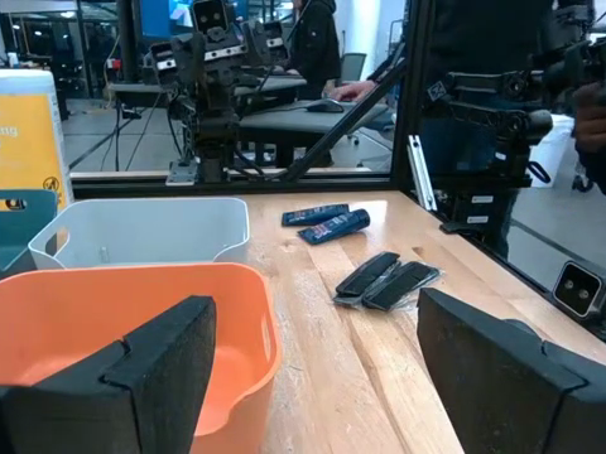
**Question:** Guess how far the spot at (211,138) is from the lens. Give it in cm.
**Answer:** 70.5

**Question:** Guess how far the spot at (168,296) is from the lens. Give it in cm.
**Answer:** 32.3

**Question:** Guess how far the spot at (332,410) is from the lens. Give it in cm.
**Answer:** 29.8

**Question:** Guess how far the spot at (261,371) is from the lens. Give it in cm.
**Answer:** 31.2

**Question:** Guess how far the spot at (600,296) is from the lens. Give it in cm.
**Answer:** 40.2

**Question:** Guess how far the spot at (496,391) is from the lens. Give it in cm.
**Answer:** 7.5

